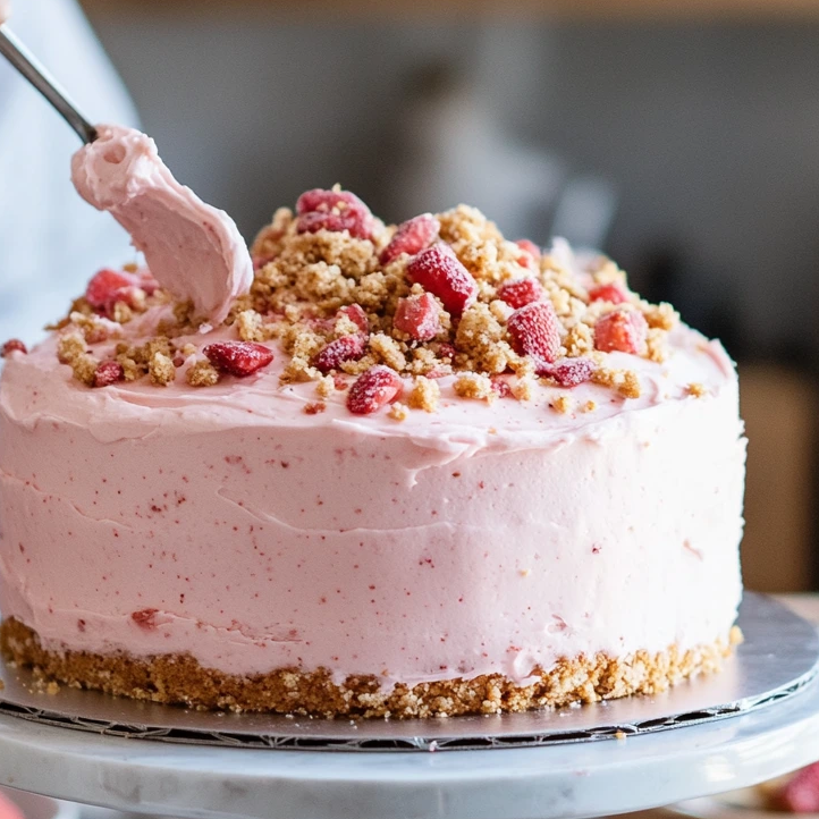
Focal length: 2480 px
The longest measurement of the cake located at column 360, row 471 is around 20.4 cm.
Seen from the camera, the freeze-dried strawberry piece located at column 815, row 785 lies at a depth of 83.9 cm.
